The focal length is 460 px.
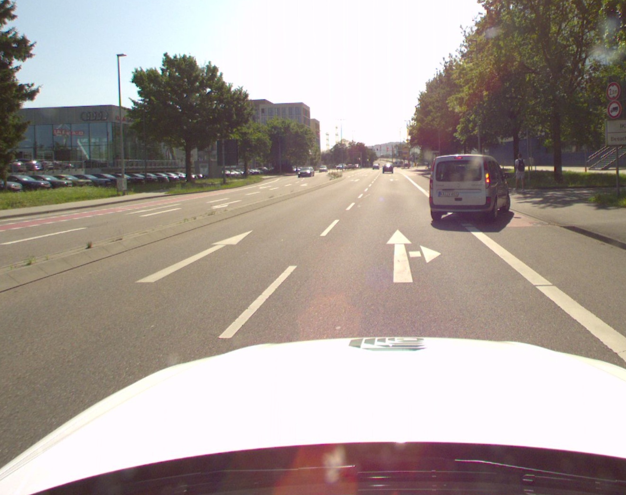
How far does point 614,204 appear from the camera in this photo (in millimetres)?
12563

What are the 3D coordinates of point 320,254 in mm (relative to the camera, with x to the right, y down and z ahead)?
(186, 95, 8125)

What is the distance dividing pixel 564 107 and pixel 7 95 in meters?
31.2

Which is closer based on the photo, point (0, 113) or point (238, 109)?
point (0, 113)

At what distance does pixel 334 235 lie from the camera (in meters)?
10.1

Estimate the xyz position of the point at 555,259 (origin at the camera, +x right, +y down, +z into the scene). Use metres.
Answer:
(3.82, 0.21, 6.88)

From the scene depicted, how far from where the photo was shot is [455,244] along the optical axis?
8488 millimetres

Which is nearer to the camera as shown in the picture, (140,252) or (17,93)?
(140,252)

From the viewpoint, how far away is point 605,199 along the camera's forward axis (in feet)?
43.9

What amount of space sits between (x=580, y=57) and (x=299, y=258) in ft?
87.0

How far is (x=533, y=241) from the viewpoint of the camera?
842cm

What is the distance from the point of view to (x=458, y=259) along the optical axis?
714 cm

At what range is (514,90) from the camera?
27666 mm

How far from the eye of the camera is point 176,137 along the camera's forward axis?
51.4 m

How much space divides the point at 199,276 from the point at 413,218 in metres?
7.42

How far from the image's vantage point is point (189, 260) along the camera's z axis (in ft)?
26.6

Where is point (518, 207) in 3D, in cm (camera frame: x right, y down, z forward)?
(684, -123, 1452)

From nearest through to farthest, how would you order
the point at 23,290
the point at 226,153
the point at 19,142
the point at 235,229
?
the point at 23,290 < the point at 235,229 < the point at 19,142 < the point at 226,153

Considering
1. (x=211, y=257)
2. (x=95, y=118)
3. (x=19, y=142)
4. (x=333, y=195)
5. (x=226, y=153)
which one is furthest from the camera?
(x=95, y=118)

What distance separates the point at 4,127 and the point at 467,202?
968 inches

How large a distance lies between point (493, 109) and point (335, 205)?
16.4 m

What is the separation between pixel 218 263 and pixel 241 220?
19.9 ft

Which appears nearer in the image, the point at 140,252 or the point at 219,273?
the point at 219,273
